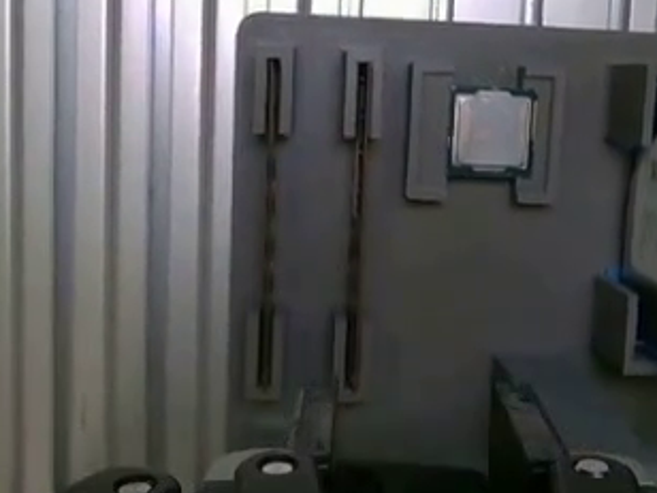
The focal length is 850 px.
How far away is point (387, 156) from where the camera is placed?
0.35 metres

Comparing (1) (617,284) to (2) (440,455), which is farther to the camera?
(2) (440,455)

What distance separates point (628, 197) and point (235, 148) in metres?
0.17

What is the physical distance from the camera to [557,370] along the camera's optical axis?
378mm

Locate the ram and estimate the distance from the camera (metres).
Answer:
[357,233], 0.358 metres

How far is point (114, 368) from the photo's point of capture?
0.38 metres

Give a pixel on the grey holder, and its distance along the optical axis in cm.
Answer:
[523, 297], 37.2 cm

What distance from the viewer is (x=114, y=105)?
0.36 meters

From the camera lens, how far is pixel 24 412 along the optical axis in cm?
37.9

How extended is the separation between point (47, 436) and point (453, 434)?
179mm

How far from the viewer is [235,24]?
1.155ft

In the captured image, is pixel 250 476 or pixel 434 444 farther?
pixel 434 444

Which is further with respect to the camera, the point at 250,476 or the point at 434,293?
the point at 434,293

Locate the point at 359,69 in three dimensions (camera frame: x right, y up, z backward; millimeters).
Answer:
(12, 71, -334)

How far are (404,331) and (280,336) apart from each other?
54 mm

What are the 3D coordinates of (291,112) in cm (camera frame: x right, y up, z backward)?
(-1.5, 5.3, -33.2)

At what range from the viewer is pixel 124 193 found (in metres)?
0.36

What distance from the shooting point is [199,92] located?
0.36 meters

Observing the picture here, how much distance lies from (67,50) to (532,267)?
22.0cm
